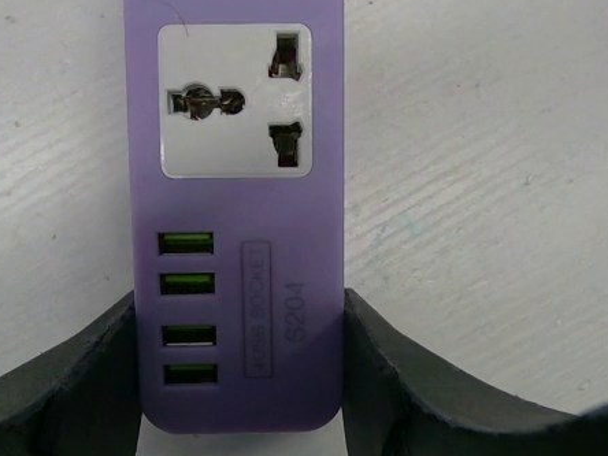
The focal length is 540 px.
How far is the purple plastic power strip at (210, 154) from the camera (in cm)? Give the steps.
Real span ≈ 4.7 cm
Edge pixels: (130, 154), (343, 154)
Span in pixels = 343 - 130 = 213 px
Depth = focal length × real span / span in pixels = 540 × 4.7 / 213 = 11.9 cm
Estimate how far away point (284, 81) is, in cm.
11.8
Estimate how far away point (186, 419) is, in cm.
12.1
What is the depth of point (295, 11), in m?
0.117
